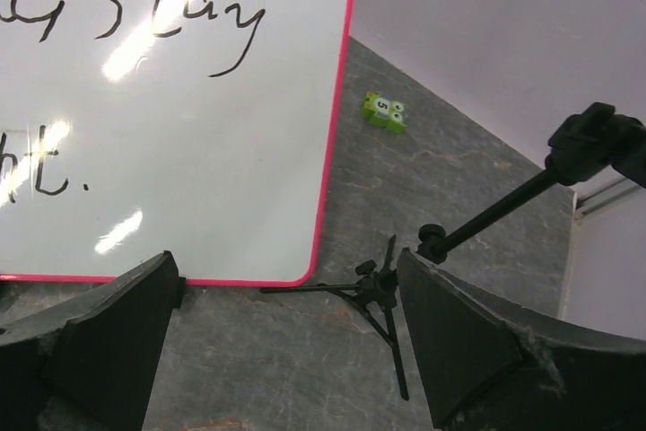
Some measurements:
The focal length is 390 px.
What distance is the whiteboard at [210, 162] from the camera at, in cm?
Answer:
roughly 34.7 cm
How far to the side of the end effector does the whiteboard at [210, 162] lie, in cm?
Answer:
left by 7.1 cm
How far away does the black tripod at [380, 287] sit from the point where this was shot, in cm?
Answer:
roughly 37.1 cm
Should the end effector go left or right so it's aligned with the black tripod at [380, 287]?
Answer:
right
